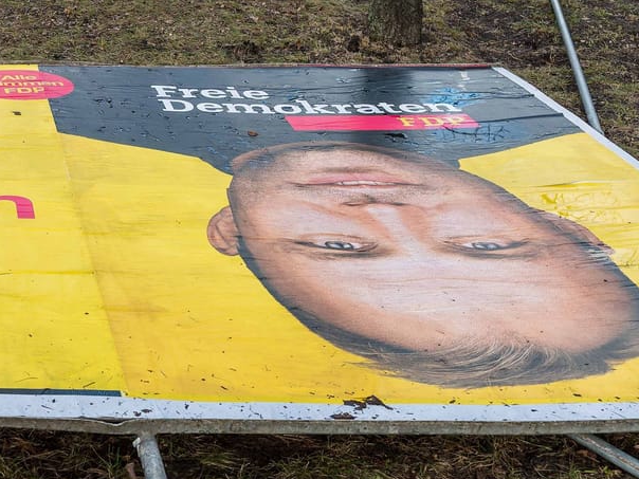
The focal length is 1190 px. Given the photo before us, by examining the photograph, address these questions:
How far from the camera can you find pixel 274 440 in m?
3.26

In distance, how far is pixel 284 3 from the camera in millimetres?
7140

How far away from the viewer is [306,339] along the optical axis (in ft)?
10.8

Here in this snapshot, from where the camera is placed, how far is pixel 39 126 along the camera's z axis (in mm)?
4450

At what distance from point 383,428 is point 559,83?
3.57 meters

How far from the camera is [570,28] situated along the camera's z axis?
281 inches

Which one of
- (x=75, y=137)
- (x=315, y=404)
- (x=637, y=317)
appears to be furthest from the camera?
(x=75, y=137)

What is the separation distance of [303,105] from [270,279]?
4.90ft

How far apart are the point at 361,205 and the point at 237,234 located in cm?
48

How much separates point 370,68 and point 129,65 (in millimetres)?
1132

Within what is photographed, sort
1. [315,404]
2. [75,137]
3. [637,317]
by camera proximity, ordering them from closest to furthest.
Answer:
[315,404] < [637,317] < [75,137]

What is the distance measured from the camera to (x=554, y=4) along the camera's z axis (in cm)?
735

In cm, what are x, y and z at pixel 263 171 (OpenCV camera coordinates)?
(-20, -24, 425)

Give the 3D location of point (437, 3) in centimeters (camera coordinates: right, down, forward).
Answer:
(69, -143, 741)

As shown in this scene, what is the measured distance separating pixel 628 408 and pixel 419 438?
1.77ft

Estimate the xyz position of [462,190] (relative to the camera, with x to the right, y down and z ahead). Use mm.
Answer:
(479, -171, 4292)

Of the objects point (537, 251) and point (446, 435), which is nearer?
point (446, 435)

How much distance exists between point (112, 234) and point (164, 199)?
313 millimetres

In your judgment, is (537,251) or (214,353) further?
(537,251)

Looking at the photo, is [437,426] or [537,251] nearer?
[437,426]

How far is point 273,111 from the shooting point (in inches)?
189

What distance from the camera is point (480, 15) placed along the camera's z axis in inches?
285

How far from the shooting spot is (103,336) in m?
3.15
